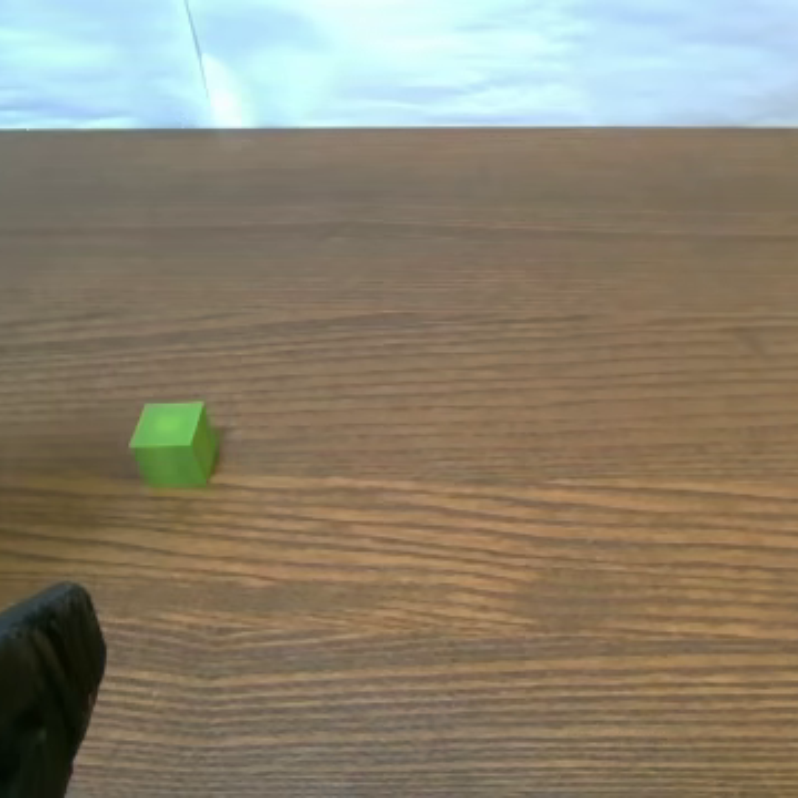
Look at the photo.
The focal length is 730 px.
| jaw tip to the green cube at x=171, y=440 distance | 0.241 m |
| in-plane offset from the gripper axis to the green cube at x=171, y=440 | left 0.123 m / down 0.085 m |
